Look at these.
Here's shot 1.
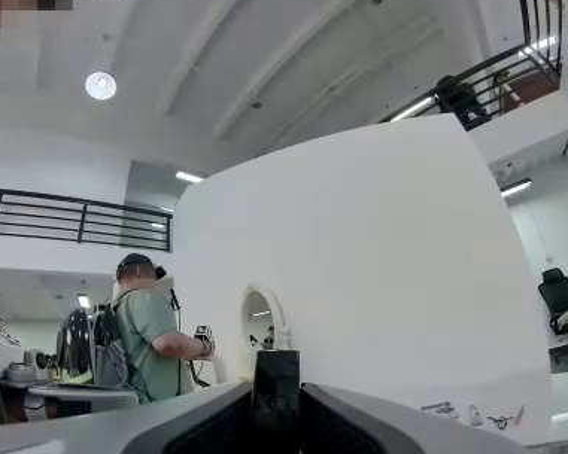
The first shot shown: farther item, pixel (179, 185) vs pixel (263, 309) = pixel (179, 185)
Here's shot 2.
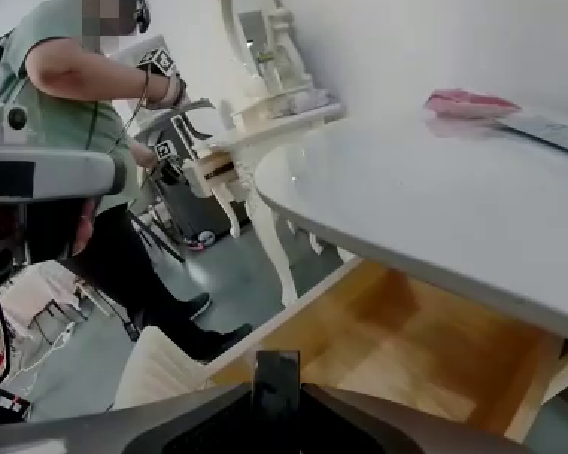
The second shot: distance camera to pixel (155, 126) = 155 centimeters
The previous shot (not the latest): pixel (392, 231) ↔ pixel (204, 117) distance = 575 centimeters
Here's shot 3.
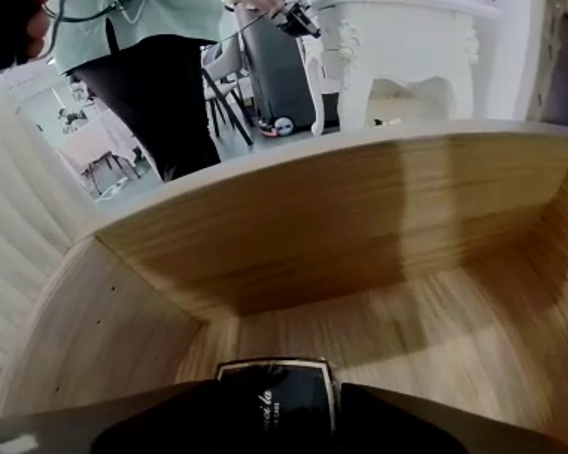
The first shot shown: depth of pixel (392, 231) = 112 centimeters
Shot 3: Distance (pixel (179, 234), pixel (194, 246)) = 1 centimeter
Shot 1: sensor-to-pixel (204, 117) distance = 548 centimeters
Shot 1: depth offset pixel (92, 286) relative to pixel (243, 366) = 162 centimeters
